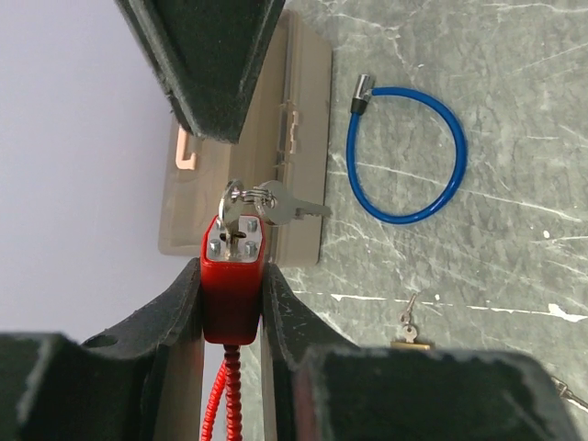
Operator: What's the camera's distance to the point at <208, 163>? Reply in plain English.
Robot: 59.3 cm, roughly.
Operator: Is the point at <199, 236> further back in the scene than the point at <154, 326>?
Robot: yes
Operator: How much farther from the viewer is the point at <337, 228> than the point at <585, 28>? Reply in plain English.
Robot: by 20.5 cm
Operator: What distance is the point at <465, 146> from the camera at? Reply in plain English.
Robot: It's roughly 52.8 cm from the lens.
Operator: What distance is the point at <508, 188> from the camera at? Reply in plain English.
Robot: Maybe 48.8 cm.
